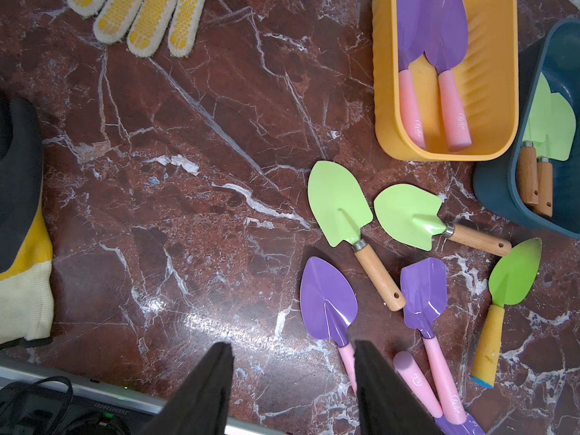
Input: How much distance separates the camera from the desk located at (171, 232)? Report lengths in centimeters. Use a full sentence.
Output: From where the picture was taken, the desk located at (171, 232) is about 27.2 centimetres away.
Input: How far from pixel (28, 270) is the desk located at (171, 232)? Report lengths in centimeters. Use a full sentence.
Output: Taking depth into account, the desk located at (171, 232) and pixel (28, 270) are 13.0 centimetres apart.
Input: What's the distance to pixel (28, 270) from the camera position? Report lengths in centimeters. Use a full sentence.
Output: The camera's distance to pixel (28, 270) comes out to 23.7 centimetres.
Input: Give the depth of pixel (336, 129) relative to the camera. Report lengths in centimeters. Use a full sentence.
Output: From the viewpoint of this photo, pixel (336, 129) is 31.0 centimetres away.
Input: Depth estimate for pixel (288, 244), please. Report lengths in centimeters. Use a full sentence.
Output: The distance from the camera to pixel (288, 244) is 29.8 centimetres.
